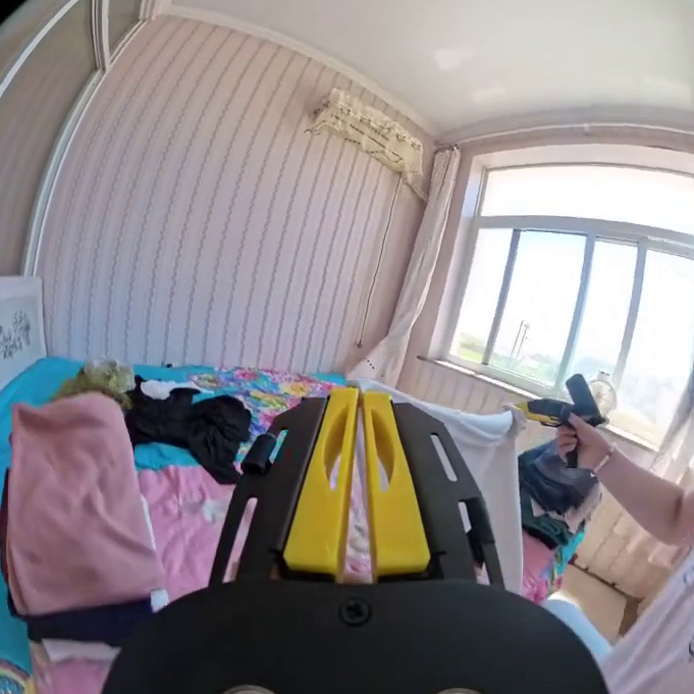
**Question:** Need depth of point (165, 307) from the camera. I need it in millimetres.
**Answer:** 1807 mm

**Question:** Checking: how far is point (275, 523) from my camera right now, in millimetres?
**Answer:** 63 mm

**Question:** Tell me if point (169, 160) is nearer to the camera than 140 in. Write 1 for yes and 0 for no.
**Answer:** 1

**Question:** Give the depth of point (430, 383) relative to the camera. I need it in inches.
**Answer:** 102.0 in

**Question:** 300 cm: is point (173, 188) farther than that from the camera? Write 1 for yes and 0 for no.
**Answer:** 0

